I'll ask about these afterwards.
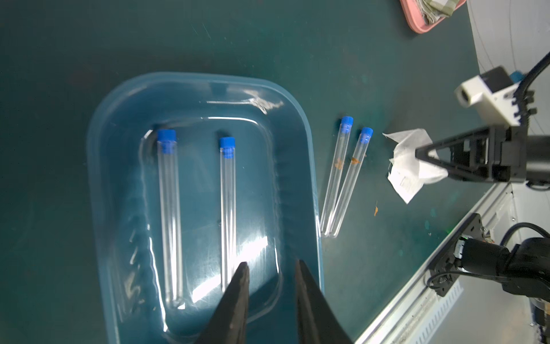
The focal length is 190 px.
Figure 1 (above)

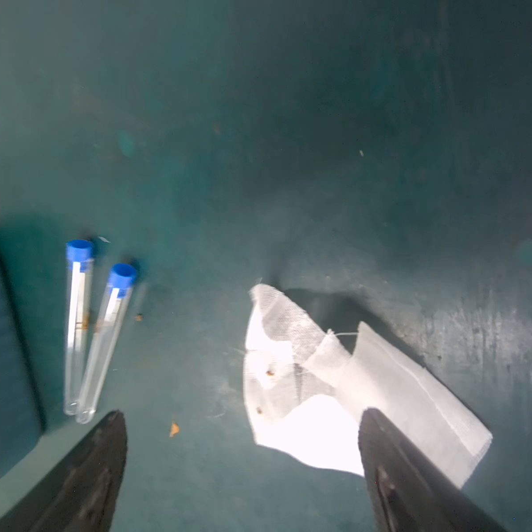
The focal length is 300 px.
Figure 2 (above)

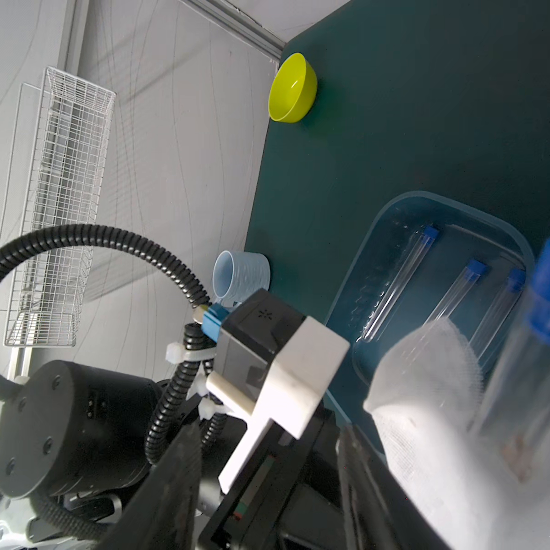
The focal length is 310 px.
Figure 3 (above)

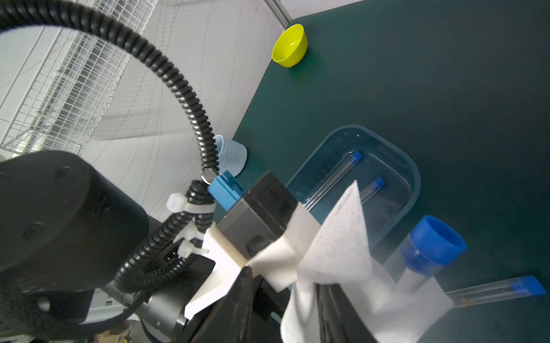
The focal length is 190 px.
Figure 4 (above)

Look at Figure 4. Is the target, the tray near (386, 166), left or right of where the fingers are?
Right.

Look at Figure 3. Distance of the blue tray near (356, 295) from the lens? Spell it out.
Thirty-nine centimetres.

